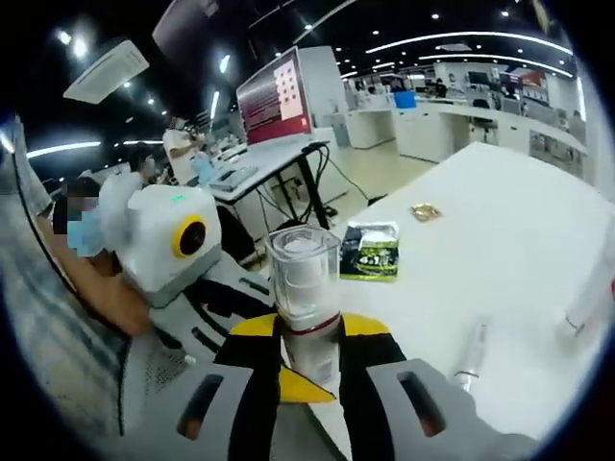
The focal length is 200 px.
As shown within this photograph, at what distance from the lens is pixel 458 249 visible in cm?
29.1

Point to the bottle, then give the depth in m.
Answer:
[306, 307], 0.085 m

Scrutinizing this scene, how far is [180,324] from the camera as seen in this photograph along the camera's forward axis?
0.322 ft

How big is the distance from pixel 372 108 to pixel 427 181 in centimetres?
304.9

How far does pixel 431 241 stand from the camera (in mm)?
331

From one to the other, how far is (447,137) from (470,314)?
104.65 inches

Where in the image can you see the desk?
(519, 240)

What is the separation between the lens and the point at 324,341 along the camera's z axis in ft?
0.301

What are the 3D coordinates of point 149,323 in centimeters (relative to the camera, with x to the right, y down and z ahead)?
(-10.8, 6.5, 9.3)

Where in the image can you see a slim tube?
(471, 357)

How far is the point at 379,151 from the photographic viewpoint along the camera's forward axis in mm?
3086

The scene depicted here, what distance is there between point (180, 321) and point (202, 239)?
5.6cm

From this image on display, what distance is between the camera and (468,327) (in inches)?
7.12

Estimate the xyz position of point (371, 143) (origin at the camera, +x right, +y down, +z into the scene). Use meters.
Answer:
(1.124, -1.504, 3.339)

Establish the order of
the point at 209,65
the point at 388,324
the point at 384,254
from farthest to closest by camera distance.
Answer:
the point at 209,65, the point at 384,254, the point at 388,324

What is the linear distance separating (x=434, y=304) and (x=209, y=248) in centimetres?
28.4

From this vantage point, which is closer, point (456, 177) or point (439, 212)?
point (439, 212)

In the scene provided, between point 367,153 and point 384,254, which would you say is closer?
point 384,254

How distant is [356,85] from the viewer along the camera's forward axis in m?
4.390

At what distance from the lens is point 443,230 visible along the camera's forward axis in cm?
34.3
